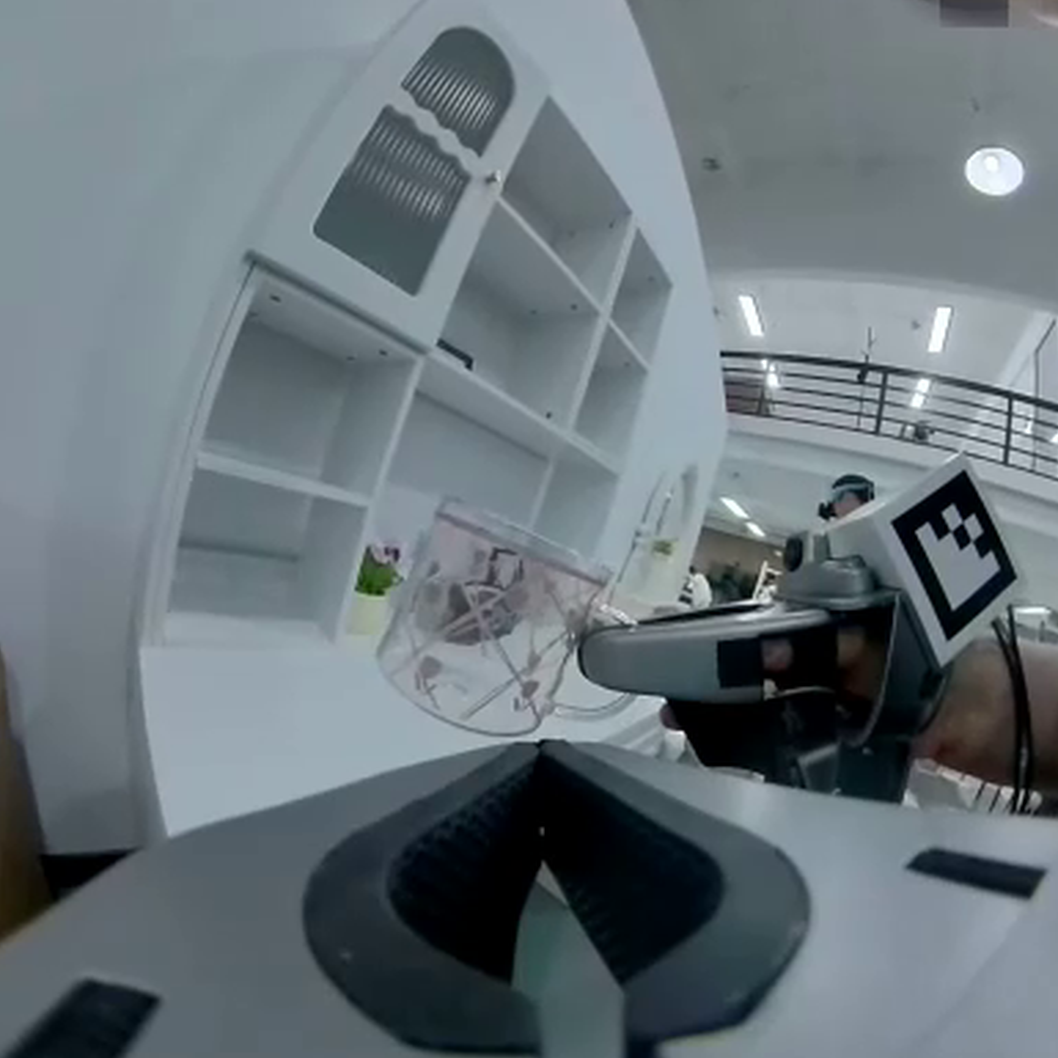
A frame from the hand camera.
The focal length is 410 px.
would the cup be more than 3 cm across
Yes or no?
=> yes
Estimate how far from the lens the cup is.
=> about 15.2 cm
